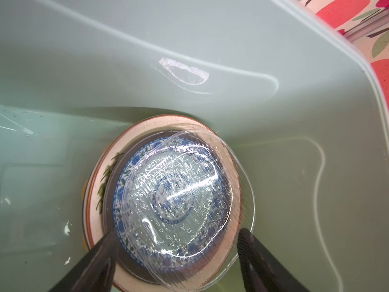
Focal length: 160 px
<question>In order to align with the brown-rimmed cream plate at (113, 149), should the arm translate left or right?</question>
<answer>left</answer>
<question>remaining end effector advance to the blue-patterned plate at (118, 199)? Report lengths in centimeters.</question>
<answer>approx. 6.3cm</answer>
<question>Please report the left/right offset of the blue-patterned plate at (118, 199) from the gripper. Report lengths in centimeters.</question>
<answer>6.0cm to the left</answer>
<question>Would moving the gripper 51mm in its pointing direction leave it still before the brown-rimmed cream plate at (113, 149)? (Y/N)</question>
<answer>Y</answer>
